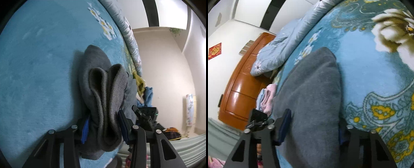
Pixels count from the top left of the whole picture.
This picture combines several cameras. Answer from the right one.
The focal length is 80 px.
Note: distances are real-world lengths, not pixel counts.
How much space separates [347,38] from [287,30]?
3.659ft

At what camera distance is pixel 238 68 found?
846 millimetres

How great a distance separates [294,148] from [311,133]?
34 mm

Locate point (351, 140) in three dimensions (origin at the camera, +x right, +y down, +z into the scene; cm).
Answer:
(3.4, 4.6, 5.3)

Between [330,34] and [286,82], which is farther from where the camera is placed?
[330,34]

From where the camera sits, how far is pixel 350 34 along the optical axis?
0.151 m

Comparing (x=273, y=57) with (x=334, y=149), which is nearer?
(x=334, y=149)

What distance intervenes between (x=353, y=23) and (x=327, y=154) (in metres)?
0.261

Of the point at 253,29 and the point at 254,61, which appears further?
the point at 253,29

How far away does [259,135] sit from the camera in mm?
60

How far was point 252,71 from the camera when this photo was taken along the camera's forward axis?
84.6 cm

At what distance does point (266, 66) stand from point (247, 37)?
49.40 inches

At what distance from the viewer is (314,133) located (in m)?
0.077

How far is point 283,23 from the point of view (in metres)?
1.416

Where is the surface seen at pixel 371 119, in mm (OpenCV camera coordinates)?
(69, 39, 70)

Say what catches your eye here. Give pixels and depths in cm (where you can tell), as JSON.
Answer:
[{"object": "pale quilt", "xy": [282, 46]}, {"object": "wooden headboard", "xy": [241, 90], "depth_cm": 78.3}]

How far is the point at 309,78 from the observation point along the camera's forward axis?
12.0 cm

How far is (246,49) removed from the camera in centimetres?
109.8
